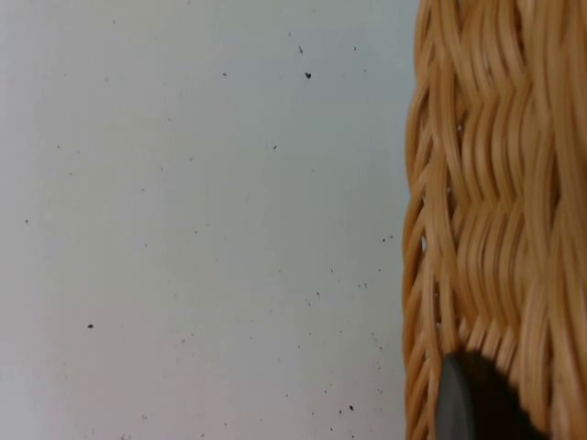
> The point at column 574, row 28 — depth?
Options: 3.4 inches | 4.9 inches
3.4 inches
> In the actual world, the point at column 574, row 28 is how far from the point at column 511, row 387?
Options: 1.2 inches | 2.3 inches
2.3 inches
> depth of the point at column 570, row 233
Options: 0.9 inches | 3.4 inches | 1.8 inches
3.4 inches
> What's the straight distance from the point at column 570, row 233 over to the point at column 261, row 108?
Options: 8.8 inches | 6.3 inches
6.3 inches
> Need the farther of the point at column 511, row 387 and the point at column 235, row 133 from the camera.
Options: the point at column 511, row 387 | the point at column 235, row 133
the point at column 235, row 133
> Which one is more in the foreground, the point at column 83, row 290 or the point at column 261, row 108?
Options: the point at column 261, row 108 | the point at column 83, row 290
the point at column 83, row 290
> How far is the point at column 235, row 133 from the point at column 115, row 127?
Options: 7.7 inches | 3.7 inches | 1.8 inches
1.8 inches
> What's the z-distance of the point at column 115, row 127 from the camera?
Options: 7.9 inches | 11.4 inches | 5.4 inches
7.9 inches
